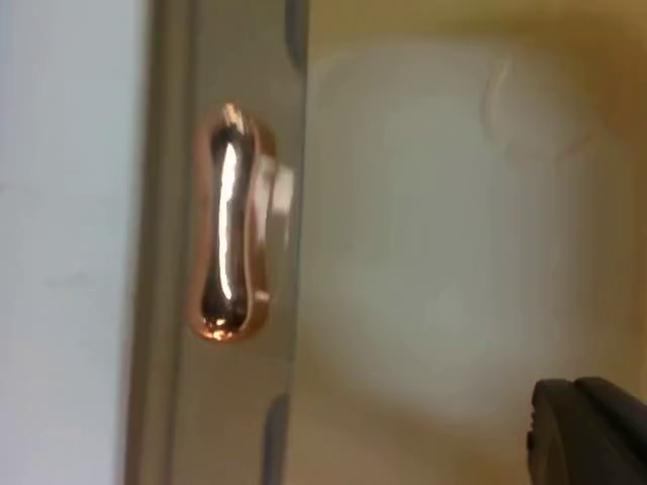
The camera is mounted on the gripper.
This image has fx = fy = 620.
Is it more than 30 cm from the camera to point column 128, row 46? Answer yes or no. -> yes
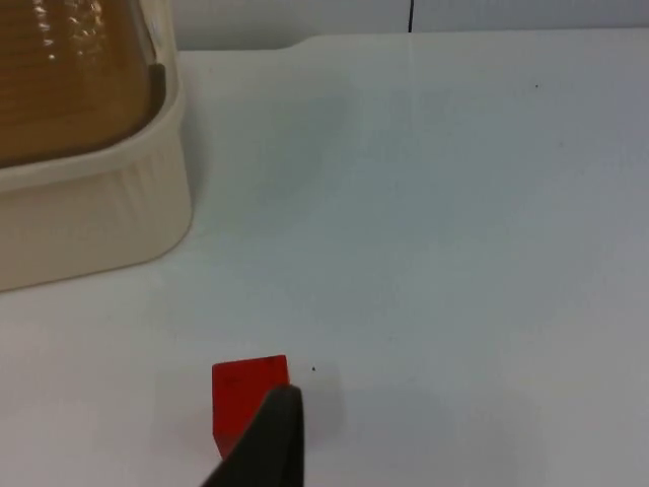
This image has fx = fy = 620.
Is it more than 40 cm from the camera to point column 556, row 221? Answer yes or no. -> yes
